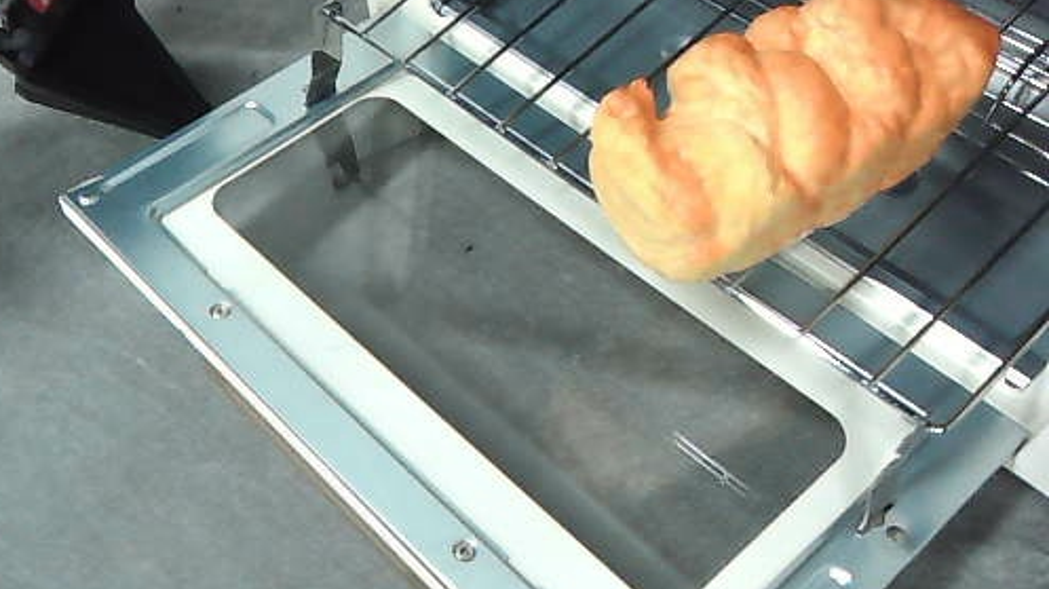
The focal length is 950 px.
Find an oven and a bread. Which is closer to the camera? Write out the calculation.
Oven: at (611, 454), depth: about 34.5 cm
Bread: at (798, 117), depth: about 24.5 cm
Comparison: 24.5 < 34.5
Closer to the camera: bread
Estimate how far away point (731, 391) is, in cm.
34.8
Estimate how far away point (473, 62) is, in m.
0.40
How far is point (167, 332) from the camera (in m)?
0.40
